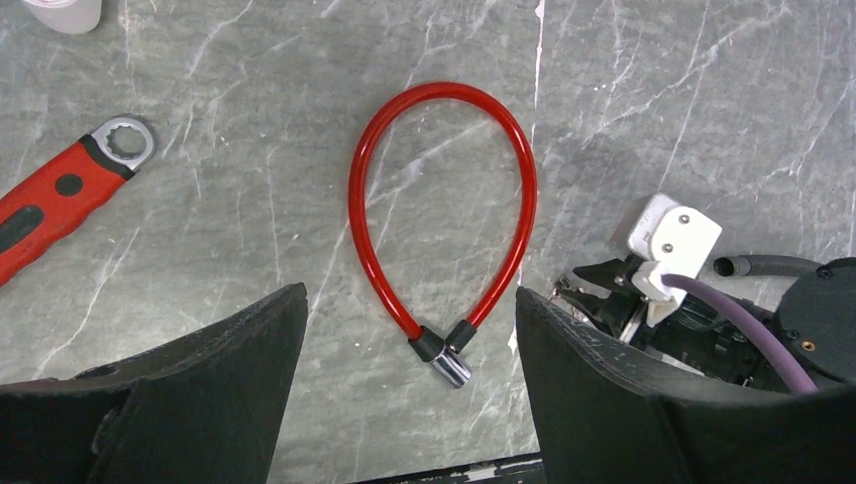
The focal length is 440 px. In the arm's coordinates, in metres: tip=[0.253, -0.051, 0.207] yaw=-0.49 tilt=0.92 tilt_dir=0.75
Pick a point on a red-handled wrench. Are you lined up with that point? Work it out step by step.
Red-handled wrench: at (45, 207)
Spot straight below the gripper: (315, 257)
Error right in the image ≈ -0.159 m
Error up in the image ≈ 0.033 m
Image right, in the arm's axes = (cos(yaw), sin(yaw)) = (cos(-0.49), sin(-0.49)) = (0.882, -0.471)
Image up, in the arm's axes = (-sin(yaw), cos(yaw)) = (0.471, 0.882)
Move = error right · image right + error up · image up = -0.159 · (0.882, -0.471) + 0.033 · (0.471, 0.882) = (-0.125, 0.104) m
New position = tip + move = (0.253, -0.051) + (-0.125, 0.104) = (0.128, 0.053) m
Length of the move = √((-0.125)² + 0.104²) = 0.163 m
Lined up (within 0.02 m)? 0.163 ≥ 0.02, so no
